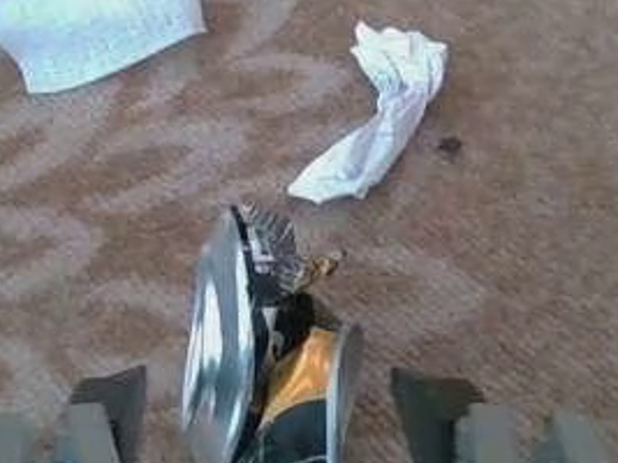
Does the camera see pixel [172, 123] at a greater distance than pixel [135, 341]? yes
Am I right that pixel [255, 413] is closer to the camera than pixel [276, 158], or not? yes
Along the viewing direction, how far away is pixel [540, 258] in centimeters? 28.8 cm or so.
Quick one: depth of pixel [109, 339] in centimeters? Roughly 26.5 cm from the viewpoint.
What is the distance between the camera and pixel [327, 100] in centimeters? The depth is 32.3 cm.
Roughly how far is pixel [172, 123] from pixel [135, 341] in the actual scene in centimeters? approx 8.6 cm
